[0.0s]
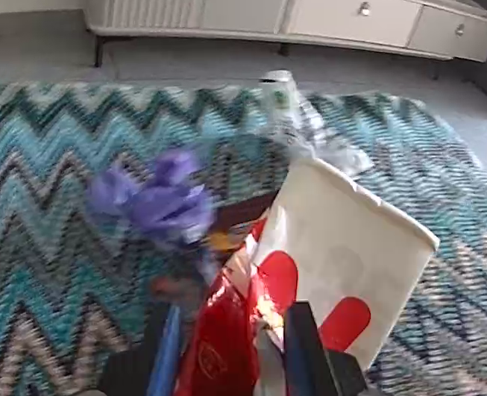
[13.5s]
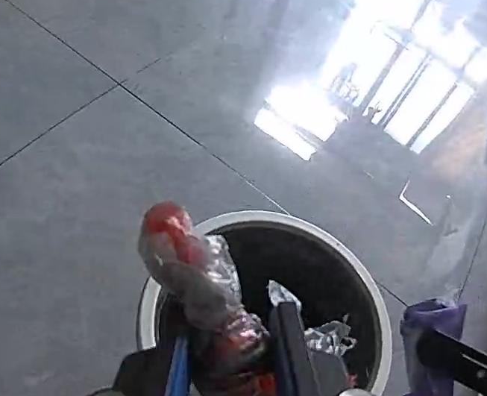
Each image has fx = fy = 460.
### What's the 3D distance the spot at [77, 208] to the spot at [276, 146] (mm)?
415 millimeters

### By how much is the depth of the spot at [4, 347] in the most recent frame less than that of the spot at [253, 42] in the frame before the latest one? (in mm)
1224 millimeters

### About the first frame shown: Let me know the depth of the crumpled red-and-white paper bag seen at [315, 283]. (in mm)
143 millimeters

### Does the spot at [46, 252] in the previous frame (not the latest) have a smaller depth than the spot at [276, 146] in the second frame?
Yes

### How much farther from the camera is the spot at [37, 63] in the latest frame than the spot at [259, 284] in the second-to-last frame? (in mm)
743 millimeters

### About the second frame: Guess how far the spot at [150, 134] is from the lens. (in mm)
850 millimeters

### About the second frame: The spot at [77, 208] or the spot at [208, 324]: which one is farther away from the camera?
The spot at [77, 208]

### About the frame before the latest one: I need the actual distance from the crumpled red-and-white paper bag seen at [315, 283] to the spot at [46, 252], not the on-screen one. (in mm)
197 millimeters

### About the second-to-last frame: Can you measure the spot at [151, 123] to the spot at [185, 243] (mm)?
156 millimeters

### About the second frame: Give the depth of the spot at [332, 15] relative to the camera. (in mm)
1297 millimeters

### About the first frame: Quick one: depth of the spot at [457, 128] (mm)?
1686 millimeters

